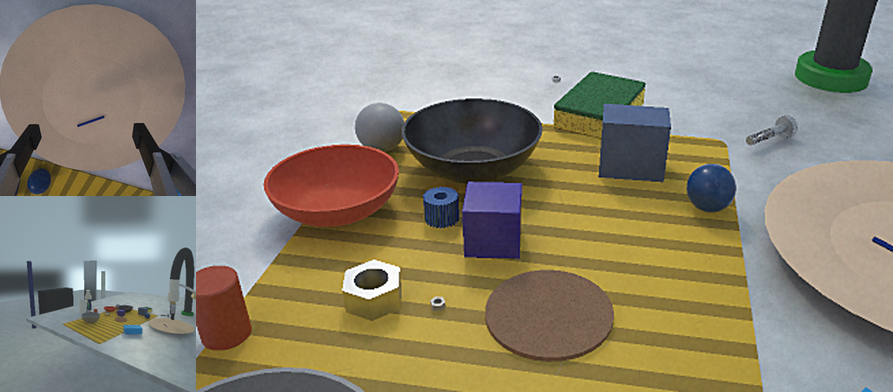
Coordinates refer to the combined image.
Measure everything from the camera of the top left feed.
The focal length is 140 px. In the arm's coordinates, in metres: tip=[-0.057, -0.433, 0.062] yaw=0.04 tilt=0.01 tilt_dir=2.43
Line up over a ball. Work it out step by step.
Ball: pixel (39, 180)
Spot straight below the gripper: (88, 103)
Gap right in the picture: about -0.091 m
Gap up in the picture: about -0.138 m
Picture right, in the arm's axes = (cos(yaw), sin(yaw)) = (cos(0.04), sin(0.04)) = (0.999, 0.040)
Picture up, in the arm's axes = (-sin(yaw), cos(yaw)) = (-0.040, 0.999)
Move = gap right * picture right + gap up * picture up = -0.091 * (0.999, 0.040) + (-0.138) * (-0.040, 0.999) = (-0.085, -0.142) m
Goal = tip + move = (-0.057, -0.433) + (-0.085, -0.142) = (-0.142, -0.575) m
Distance to move = sqrt((-0.085)^2 + (-0.142)^2) = 0.165 m
Lined up already (within 0.02 m)? 0.165 >= 0.02, so no
